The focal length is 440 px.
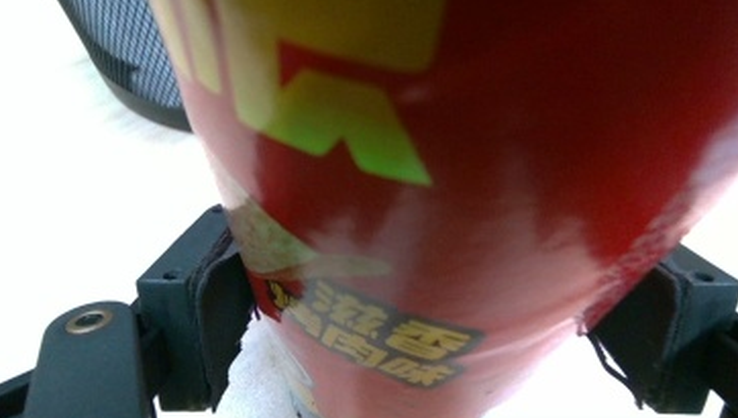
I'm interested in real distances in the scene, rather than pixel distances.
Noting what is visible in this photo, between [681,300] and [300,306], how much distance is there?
0.194 feet

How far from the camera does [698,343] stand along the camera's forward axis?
0.071 metres

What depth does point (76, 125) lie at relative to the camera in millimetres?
234

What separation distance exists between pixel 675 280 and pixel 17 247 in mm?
228

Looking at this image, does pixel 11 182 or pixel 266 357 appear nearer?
pixel 266 357

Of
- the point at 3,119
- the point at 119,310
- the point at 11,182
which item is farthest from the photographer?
the point at 3,119

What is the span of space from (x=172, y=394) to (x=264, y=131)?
5.4 centimetres

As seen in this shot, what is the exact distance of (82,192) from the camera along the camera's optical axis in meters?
0.205

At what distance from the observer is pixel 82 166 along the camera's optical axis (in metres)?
0.215

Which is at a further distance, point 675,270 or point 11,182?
point 11,182

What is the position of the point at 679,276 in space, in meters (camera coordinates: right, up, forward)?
(0.050, -0.011, 0.070)

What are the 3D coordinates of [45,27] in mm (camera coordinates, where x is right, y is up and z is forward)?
(-216, 121, 293)

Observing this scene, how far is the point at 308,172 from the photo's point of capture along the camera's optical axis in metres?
0.043

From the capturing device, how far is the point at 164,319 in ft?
0.228

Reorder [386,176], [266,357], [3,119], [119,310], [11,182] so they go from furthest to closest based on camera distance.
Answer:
[3,119], [11,182], [266,357], [119,310], [386,176]

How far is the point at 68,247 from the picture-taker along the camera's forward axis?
0.186m

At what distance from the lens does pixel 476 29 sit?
30 mm

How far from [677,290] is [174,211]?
0.620 feet

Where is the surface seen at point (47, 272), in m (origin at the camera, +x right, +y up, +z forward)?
(-0.130, -0.026, 0.179)

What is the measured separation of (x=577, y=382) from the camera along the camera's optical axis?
0.509 ft

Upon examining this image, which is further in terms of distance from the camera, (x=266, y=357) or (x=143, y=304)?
(x=266, y=357)
